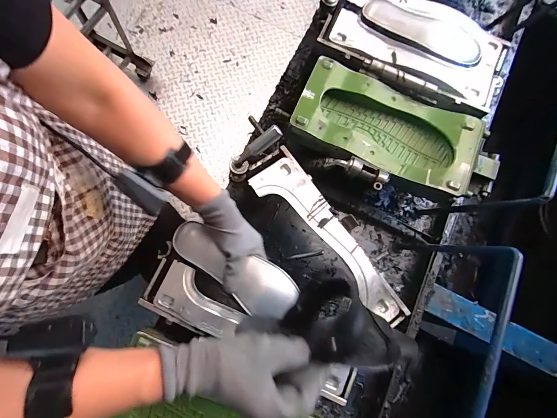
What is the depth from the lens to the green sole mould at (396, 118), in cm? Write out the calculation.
Edges: (301, 95), (475, 165)
True size across the line of sight ≈ 37.0 cm
Size in the image = sqrt((475 - 301)^2 + (165 - 95)^2) = 188 px
Focal length ≈ 290 px
Distance = focal length * true size / size in the image = 290 * 37.0 / 188 = 57.1 cm
